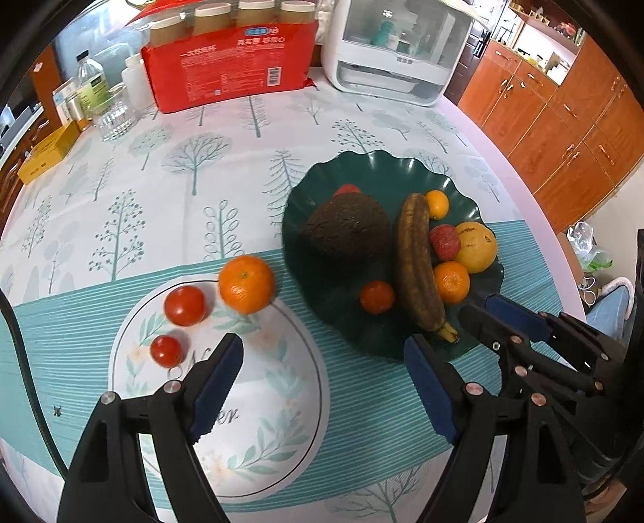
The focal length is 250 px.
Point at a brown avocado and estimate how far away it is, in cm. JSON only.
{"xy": [346, 229], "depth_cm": 18.2}
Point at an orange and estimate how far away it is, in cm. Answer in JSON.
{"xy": [246, 284], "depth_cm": 17.3}
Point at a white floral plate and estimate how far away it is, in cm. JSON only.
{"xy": [257, 402], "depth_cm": 16.9}
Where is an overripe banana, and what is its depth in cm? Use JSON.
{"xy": [416, 266], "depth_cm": 19.1}
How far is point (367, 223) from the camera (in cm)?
18.3
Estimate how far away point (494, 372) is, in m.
0.200
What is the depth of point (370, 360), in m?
0.195
